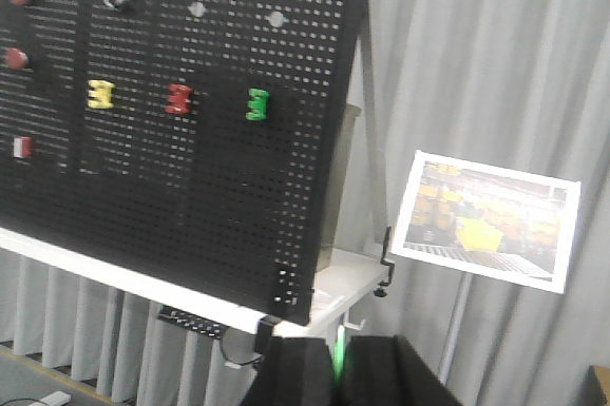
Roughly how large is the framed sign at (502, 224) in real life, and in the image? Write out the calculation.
Actual size ≈ 29.4 cm
Edge pixels: (402, 204), (572, 238)
Apparent size = √((572 - 402)² + (238 - 204)²) = 173 px
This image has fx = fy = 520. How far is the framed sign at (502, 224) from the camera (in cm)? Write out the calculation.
Depth = focal length · actual size / apparent size = 520 · 29.4 / 173 = 88.4 cm
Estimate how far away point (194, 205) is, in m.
0.871
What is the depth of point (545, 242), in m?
0.903
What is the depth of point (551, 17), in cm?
120.8
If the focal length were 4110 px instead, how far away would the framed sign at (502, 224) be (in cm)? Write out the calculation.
Depth = focal length · actual size / apparent size = 4110 · 29.4 / 173 = 698.5 cm
